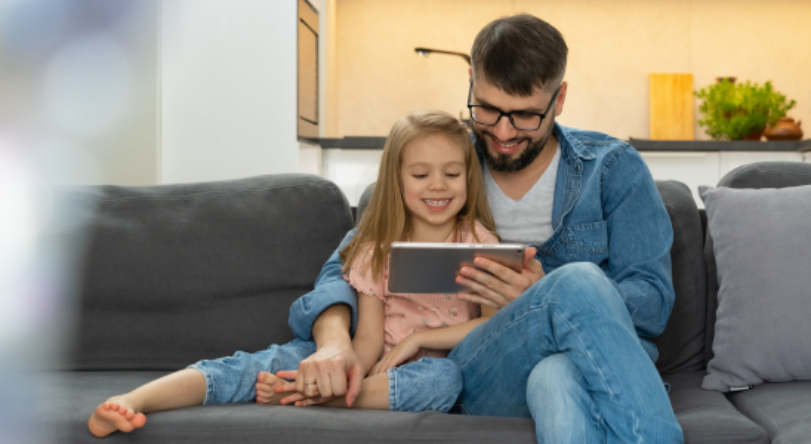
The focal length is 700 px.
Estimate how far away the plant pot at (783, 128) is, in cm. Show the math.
Endpoints: (763, 133), (803, 132)
Actual size ≈ 18.8 cm
Size in pixels = sqrt((803 - 763)^2 + (133 - 132)^2) = 40 px
Distance from the camera = focal length * actual size / size in pixels = 700 * 18.8 / 40 = 329.0 cm
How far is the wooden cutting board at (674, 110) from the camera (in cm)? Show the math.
Endpoints: (670, 73), (671, 140)
Actual size ≈ 39.8 cm
Size in pixels = sqrt((671 - 670)^2 + (140 - 73)^2) = 67 px
Distance from the camera = focal length * actual size / size in pixels = 700 * 39.8 / 67 = 415.8 cm
